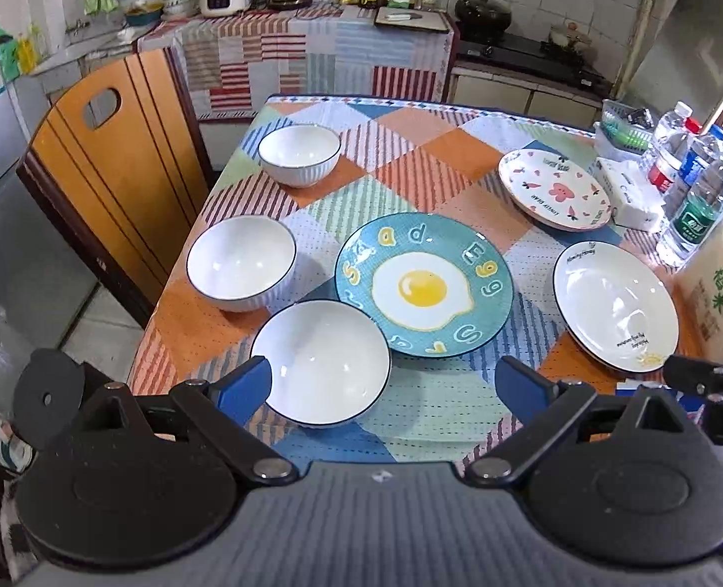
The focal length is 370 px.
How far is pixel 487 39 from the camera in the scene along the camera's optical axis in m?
1.236

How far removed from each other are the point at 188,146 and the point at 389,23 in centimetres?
88.3

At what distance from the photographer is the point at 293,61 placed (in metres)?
1.242

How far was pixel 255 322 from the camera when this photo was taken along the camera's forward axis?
39.0 centimetres

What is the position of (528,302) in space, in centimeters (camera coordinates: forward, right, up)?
(41.5, 19.9, -1.2)

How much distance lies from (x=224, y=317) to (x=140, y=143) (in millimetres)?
415

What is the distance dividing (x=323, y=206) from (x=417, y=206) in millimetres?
130

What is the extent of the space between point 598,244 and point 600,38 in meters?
1.617

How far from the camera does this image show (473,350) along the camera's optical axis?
0.342 meters

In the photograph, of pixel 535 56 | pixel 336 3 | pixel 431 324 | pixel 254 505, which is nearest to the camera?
pixel 254 505

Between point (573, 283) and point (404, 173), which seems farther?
point (404, 173)

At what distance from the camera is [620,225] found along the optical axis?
503 millimetres

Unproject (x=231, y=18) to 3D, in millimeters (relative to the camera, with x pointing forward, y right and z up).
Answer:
(1172, -561, 1131)

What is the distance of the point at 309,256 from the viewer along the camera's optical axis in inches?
17.64

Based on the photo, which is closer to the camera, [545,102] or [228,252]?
[228,252]

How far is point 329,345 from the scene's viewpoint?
1.153 feet

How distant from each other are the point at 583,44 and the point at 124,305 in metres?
1.869

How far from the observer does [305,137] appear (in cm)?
52.6

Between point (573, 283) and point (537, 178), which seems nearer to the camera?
point (573, 283)

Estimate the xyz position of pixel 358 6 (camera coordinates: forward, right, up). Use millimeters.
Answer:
(1285, -29, 1260)

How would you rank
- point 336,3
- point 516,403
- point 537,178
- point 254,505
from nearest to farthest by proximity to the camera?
point 254,505 < point 516,403 < point 537,178 < point 336,3

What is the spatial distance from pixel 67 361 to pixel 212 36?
1.276 meters

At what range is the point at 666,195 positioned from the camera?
0.461 m
